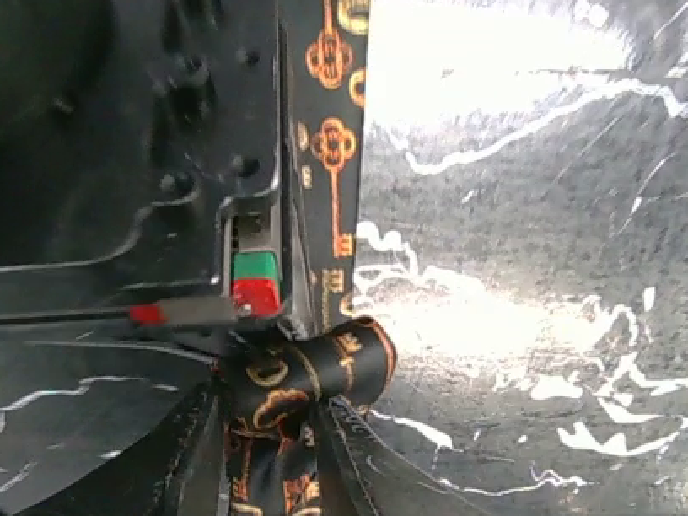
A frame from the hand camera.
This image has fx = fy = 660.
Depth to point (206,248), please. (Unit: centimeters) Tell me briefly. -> The camera is separated from point (206,248) by 7.7 centimeters.
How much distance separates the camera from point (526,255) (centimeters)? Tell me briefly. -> Along the camera's viewing axis, point (526,255) is 18.4 centimeters out.
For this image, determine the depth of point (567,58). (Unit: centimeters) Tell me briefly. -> Measured from the camera, point (567,58) is 17.5 centimeters away.
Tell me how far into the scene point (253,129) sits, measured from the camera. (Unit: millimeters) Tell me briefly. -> Point (253,129) sits 88 millimeters from the camera.
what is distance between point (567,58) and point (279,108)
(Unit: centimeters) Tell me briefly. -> As the crow flies, point (567,58) to point (279,108) is 10.9 centimeters.
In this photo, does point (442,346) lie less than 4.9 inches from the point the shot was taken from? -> no
